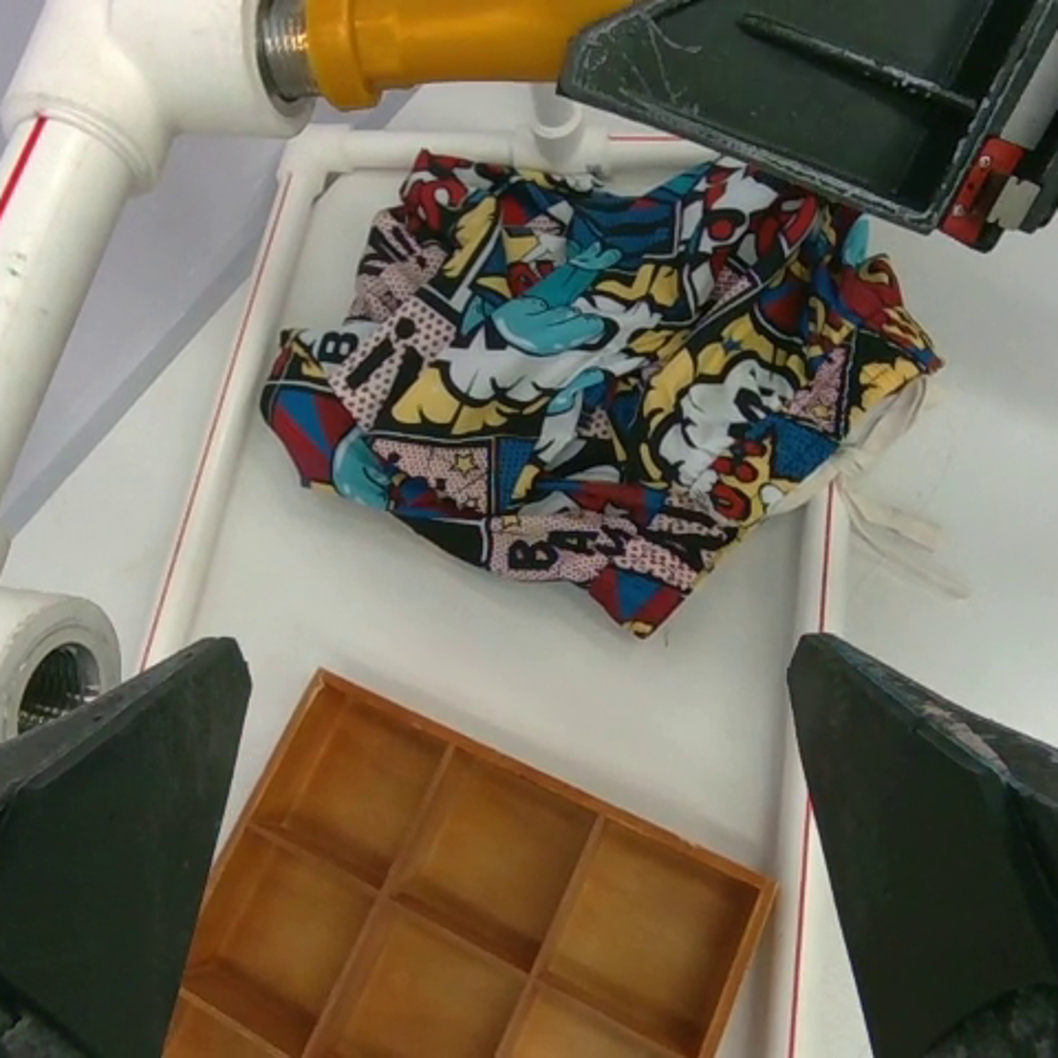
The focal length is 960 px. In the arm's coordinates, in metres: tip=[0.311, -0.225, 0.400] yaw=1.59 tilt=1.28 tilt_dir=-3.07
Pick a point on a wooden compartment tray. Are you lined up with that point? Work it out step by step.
Wooden compartment tray: at (457, 915)
Where the gripper would land if it went straight down: (658, 836)
Offset right in the image ≈ -0.109 m
Offset up in the image ≈ -0.034 m
Image right, in the arm's axes = (cos(yaw), sin(yaw)) = (cos(1.59), sin(1.59)) = (-0.019, 1.000)
Image up, in the arm's axes = (-sin(yaw), cos(yaw)) = (-1.000, -0.019)
Move = offset right × image right + offset up × image up = -0.109 × (-0.019, 1.000) + (-0.034) × (-1.000, -0.019) = (0.036, -0.108) m
New position = tip + move = (0.311, -0.225) + (0.036, -0.108) = (0.347, -0.333) m
Length of the move = √(0.036² + (-0.108)²) = 0.114 m
Lined up (within 0.02 m)? 0.114 ≥ 0.02, so no
